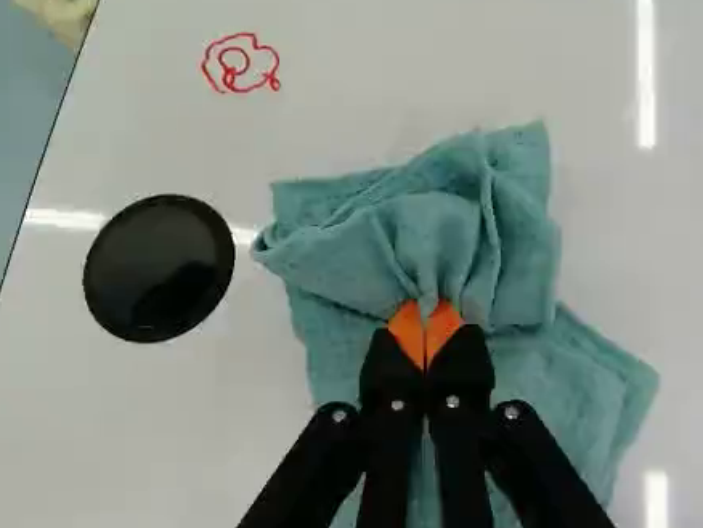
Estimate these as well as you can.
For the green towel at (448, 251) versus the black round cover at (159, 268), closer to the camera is the green towel.
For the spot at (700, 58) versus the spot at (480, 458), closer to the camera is the spot at (480, 458).
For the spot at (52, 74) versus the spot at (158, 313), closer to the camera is the spot at (158, 313).
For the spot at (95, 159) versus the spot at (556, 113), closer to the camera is the spot at (556, 113).
